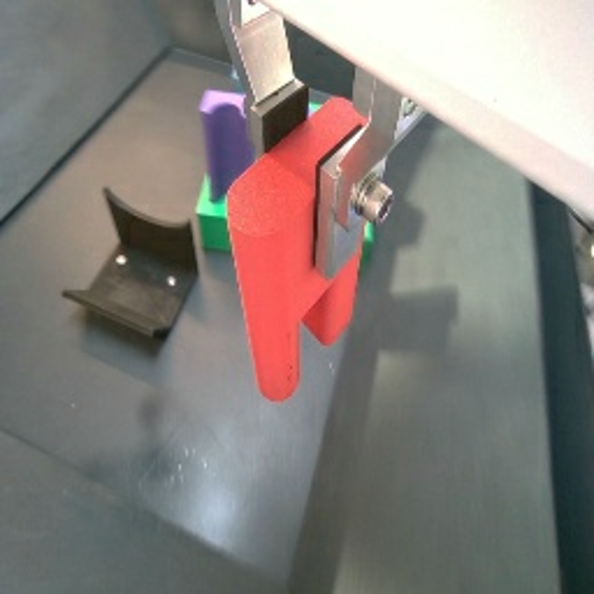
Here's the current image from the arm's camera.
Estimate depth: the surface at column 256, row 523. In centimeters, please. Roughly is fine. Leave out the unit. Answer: 35
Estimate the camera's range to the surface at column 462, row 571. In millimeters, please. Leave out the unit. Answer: 227
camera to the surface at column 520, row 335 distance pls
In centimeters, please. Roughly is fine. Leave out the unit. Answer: 28
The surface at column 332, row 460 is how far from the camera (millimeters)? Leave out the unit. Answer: 356
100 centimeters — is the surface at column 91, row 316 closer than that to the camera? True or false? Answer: true
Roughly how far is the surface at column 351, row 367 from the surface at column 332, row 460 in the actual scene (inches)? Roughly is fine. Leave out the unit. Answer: 3
